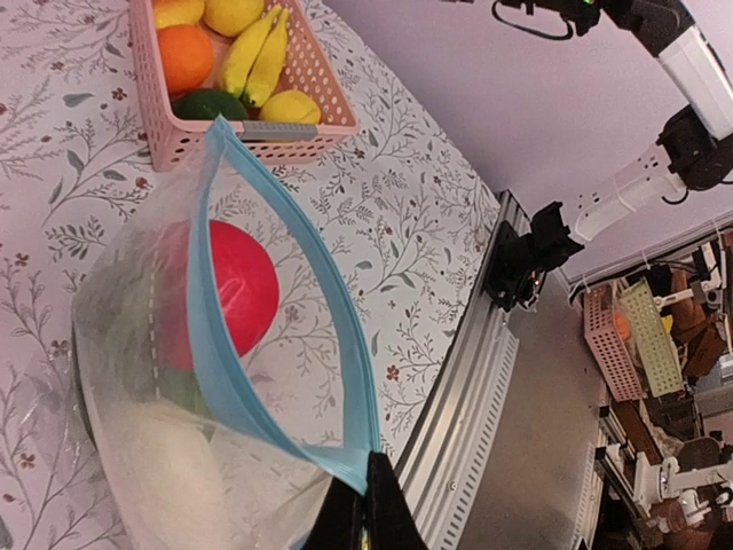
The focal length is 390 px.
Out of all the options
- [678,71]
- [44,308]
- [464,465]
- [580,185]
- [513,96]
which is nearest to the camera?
[44,308]

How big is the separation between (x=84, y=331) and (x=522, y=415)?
0.57 m

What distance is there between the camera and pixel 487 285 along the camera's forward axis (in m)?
0.59

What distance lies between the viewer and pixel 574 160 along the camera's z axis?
0.70 meters

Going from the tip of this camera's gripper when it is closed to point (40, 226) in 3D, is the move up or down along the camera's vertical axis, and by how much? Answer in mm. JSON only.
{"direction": "up", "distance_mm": 87}

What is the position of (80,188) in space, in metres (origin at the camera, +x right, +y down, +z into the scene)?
(-0.239, -0.069, 0.268)

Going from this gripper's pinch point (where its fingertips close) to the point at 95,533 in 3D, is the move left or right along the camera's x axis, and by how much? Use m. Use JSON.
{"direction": "left", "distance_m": 0.188}

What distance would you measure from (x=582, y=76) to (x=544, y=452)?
66.8 cm

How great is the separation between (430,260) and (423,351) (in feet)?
0.43

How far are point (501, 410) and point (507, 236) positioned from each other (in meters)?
0.33

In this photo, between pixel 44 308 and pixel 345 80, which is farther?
pixel 345 80

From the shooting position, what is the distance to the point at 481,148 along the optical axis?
2.540ft

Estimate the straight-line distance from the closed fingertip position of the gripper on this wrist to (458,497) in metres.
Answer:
0.39

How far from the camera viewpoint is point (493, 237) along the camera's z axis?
0.67 meters

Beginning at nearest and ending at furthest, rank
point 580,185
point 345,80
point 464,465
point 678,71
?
point 678,71 < point 464,465 < point 345,80 < point 580,185

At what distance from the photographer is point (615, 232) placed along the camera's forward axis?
0.73 metres

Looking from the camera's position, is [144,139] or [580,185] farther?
[580,185]

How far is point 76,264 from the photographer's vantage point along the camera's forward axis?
24.9cm

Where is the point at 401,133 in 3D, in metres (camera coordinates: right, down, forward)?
(0.063, -0.221, 0.605)

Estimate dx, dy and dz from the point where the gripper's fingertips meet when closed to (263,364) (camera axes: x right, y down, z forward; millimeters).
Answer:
(-86, 31, 232)

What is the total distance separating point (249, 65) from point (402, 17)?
420 millimetres

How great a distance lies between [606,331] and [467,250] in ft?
1.44

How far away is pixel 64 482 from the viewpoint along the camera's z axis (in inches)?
7.39

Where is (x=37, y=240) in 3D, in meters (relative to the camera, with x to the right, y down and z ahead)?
(-0.254, -0.023, 0.232)

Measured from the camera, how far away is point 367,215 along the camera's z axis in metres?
0.48

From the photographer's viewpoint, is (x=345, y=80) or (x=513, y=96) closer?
(x=345, y=80)

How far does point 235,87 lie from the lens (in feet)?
1.14
